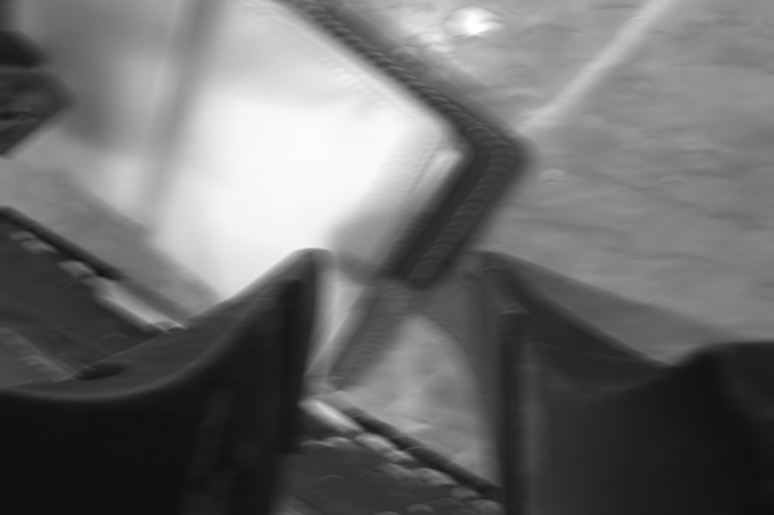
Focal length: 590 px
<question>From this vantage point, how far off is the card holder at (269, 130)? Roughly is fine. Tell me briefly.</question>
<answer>It's 15cm away.</answer>
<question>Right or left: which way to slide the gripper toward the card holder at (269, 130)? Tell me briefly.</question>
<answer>That's left.</answer>
